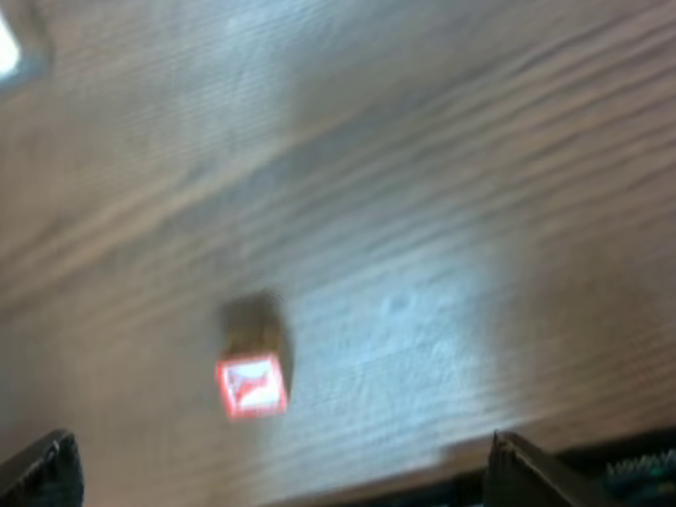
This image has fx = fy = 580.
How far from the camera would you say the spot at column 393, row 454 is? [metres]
Approximately 0.318 m
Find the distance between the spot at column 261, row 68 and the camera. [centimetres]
Approximately 24.6 cm
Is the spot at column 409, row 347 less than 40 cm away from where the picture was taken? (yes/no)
Yes
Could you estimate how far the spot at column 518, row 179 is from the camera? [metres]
Approximately 0.265 m
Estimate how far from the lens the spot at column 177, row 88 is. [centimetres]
Approximately 24.8 cm
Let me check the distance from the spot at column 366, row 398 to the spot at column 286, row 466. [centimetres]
Approximately 6.3 cm
